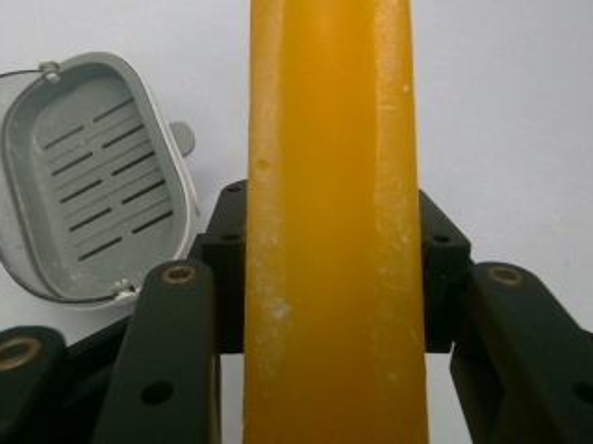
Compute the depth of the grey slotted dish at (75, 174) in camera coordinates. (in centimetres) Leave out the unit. 20.6
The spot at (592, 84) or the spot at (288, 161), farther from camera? spot at (592, 84)
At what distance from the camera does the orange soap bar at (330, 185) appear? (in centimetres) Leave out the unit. 7.1
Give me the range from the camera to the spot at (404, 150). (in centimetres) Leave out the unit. 7.4
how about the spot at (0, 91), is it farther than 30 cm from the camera No.
